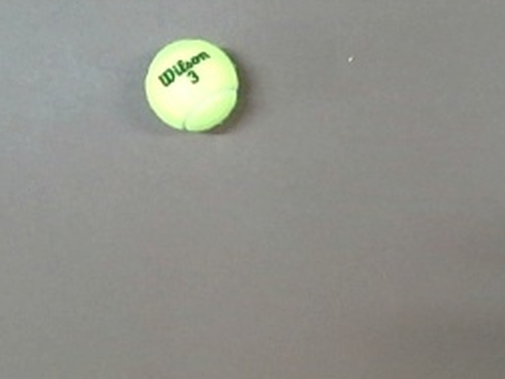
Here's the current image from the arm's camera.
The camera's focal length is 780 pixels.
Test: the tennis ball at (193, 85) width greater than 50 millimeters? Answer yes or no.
yes

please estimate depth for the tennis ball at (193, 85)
roughly 56.3 centimeters

